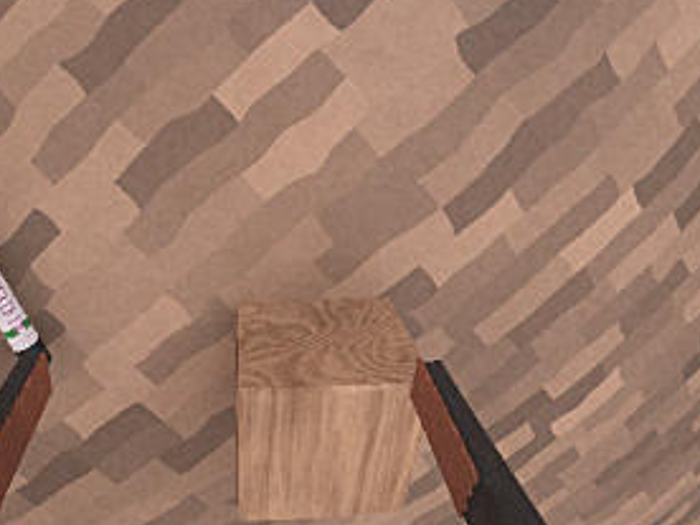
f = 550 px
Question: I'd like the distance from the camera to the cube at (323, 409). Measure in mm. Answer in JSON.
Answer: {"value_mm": 146}

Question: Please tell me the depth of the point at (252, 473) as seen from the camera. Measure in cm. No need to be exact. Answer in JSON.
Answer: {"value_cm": 15}

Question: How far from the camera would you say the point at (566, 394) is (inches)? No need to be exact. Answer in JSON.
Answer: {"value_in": 9}

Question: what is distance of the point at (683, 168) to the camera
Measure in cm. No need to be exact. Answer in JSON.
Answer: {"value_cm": 21}

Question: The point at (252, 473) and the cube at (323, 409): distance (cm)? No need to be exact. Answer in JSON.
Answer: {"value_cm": 3}

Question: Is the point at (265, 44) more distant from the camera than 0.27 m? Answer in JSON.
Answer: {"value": false}

